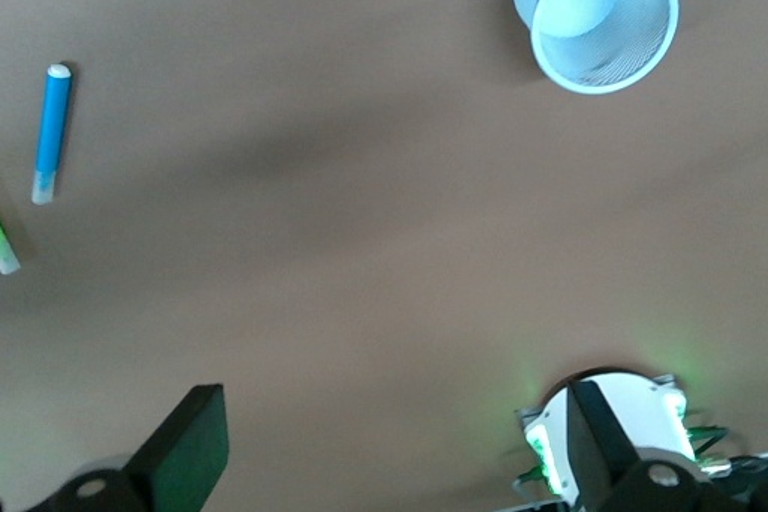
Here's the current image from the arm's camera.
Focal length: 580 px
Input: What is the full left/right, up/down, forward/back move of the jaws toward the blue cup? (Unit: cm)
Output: Right 13.8 cm, up 15.8 cm and forward 29.1 cm.
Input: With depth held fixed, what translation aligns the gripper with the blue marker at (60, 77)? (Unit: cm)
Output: Left 27.3 cm and up 10.6 cm.
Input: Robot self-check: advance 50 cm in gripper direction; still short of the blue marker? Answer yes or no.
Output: No.
